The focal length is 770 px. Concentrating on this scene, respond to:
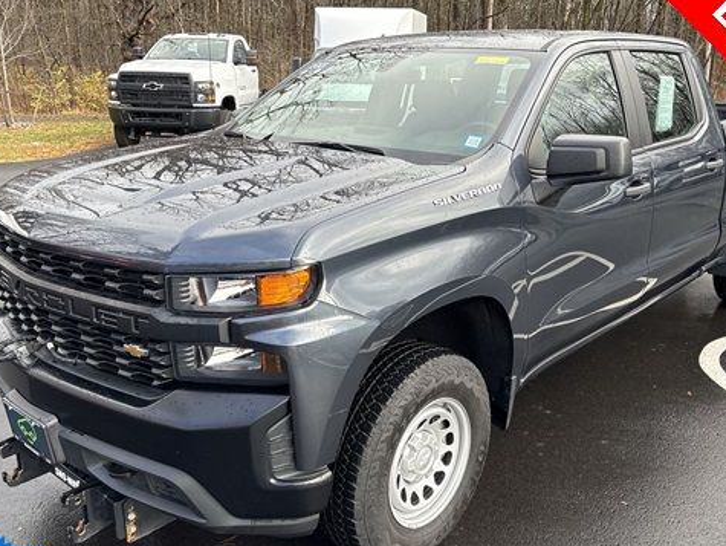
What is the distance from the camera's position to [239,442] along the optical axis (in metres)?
2.29

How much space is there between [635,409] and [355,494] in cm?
223

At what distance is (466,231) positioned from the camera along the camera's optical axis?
9.37ft

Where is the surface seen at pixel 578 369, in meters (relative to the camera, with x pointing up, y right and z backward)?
(-0.60, 1.34, -4.75)

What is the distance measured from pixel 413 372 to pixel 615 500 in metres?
1.27

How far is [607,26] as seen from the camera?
30606 mm

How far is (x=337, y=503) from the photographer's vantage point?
2.60 m

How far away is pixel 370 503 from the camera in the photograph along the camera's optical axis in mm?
2600

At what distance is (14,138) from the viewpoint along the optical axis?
1653 cm

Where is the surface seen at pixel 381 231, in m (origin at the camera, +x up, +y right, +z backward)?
(0.14, 0.06, -2.54)

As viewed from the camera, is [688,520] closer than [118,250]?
No

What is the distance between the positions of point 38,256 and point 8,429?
1619mm

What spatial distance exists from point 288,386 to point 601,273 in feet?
6.44

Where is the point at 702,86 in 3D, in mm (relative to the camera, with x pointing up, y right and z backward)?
(1192, 2169, -4861)

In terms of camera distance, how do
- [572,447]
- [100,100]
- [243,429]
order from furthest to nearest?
[100,100] > [572,447] > [243,429]

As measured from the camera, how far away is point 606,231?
143 inches

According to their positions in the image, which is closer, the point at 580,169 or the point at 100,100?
the point at 580,169

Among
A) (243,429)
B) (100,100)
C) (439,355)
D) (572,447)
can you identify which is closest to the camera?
(243,429)

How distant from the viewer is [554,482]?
346 cm

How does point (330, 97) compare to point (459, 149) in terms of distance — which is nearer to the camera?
point (459, 149)

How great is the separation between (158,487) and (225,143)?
1.80 m

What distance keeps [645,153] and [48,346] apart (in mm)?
2987

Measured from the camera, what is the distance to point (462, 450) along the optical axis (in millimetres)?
3021
